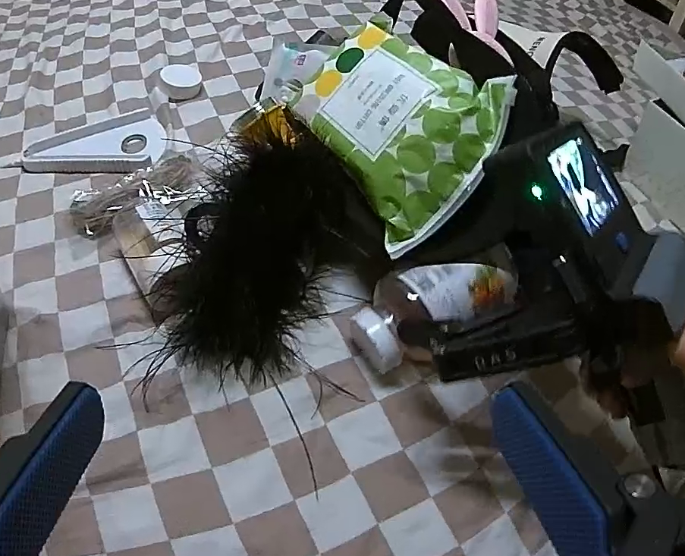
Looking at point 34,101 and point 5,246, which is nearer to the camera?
point 5,246

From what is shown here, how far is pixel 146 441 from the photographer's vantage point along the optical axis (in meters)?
0.262

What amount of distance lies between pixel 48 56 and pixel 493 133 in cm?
58.0

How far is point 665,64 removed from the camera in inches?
17.52

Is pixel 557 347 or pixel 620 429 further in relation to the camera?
pixel 620 429

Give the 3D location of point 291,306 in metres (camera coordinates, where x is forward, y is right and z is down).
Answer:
(0.342, -0.037, 0.021)

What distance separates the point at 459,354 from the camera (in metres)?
0.234

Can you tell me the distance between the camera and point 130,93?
46.8 centimetres

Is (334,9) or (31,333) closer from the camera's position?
(31,333)

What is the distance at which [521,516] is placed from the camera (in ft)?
0.885

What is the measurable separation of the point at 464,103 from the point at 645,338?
7.53 inches

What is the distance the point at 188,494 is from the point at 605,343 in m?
0.244

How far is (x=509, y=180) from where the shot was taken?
209 millimetres

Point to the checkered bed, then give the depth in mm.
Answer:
(223, 492), 254 mm

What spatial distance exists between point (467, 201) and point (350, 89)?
0.401 ft

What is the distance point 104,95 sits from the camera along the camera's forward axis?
18.25 inches

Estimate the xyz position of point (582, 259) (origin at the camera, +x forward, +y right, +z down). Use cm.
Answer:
(19.4, 11.1, -0.7)

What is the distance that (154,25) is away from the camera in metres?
0.561
